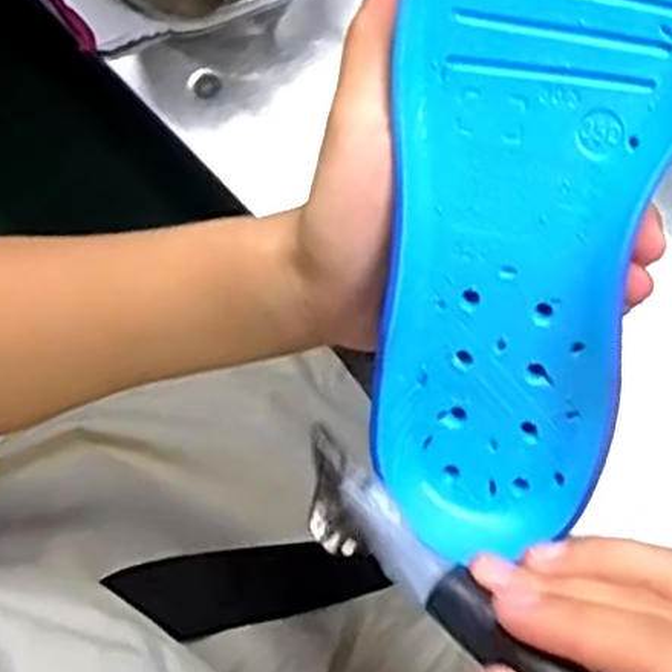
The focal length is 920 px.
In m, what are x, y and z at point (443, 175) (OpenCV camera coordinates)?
(0.032, -0.048, 0.270)

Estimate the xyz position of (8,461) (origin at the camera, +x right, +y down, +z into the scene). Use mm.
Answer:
(-161, 59, 522)

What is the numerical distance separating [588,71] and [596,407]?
0.342ft

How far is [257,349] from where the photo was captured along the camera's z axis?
1.066ft

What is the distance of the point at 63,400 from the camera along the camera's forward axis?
0.363 m

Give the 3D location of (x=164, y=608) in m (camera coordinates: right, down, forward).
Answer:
(-0.065, 0.108, 0.414)

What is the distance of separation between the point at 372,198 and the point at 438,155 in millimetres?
23

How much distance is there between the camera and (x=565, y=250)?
0.879 ft

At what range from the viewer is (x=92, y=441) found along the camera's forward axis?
1.727 feet

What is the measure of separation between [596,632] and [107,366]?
19.3 cm

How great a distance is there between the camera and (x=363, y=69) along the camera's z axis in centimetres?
26.1

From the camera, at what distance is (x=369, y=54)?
260 mm

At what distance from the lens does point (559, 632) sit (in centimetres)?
22.8

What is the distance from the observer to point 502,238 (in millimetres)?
272

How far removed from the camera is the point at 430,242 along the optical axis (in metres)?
0.276

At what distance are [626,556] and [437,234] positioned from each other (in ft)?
0.346

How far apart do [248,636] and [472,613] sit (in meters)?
0.204
